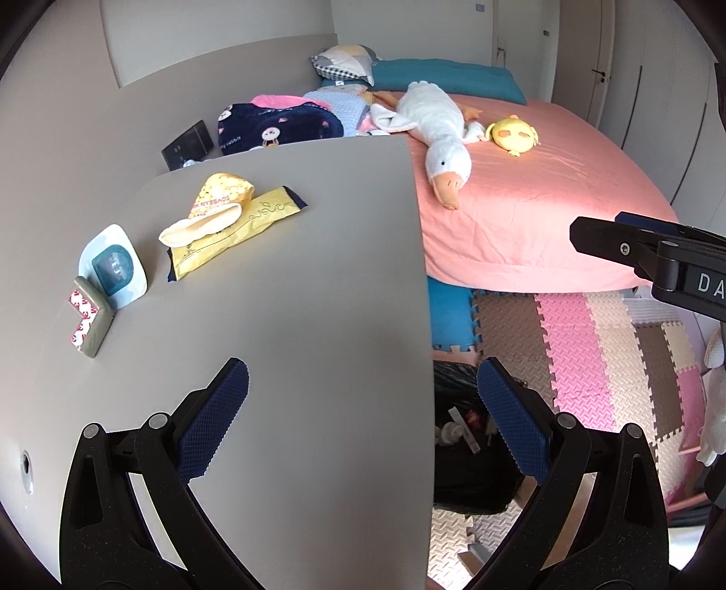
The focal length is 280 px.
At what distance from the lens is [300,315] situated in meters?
0.19

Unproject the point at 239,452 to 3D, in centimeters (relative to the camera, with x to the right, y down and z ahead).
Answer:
(-7.4, 9.7, 13.4)

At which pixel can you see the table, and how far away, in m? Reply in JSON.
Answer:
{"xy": [295, 318], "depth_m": 0.191}

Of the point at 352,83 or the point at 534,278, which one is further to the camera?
the point at 352,83

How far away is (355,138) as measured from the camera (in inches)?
14.54

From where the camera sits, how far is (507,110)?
123.9cm

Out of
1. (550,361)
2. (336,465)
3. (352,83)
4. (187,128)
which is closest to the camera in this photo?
(336,465)

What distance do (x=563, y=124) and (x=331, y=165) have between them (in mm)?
1774

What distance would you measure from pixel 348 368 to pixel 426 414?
0.06 meters

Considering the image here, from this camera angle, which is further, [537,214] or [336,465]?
[537,214]

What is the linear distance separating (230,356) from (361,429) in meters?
0.10

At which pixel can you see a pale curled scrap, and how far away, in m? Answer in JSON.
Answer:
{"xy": [200, 227], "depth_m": 0.209}

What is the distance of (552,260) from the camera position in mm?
847

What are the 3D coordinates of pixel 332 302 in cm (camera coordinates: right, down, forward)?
(-2.3, 0.9, 19.6)

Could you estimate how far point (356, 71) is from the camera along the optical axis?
1335mm

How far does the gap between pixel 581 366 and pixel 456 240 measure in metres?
0.70

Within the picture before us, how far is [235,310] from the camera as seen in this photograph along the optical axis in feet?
0.65

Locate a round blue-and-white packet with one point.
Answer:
(114,268)

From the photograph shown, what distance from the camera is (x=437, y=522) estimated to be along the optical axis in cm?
57.7

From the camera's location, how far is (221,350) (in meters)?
0.18
